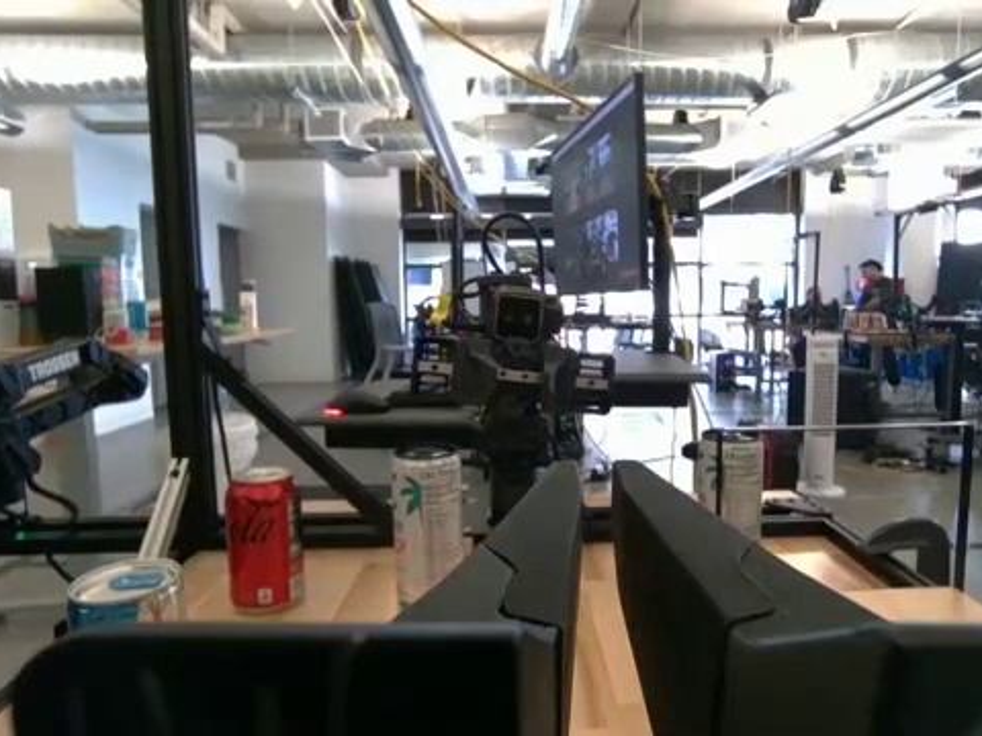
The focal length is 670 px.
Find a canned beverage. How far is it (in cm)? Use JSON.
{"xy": [264, 542], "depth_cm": 57.9}
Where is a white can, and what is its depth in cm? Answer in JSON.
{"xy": [424, 481], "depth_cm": 53.4}
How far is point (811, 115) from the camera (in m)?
4.89
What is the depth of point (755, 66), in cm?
416.9
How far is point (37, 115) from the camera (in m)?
4.45
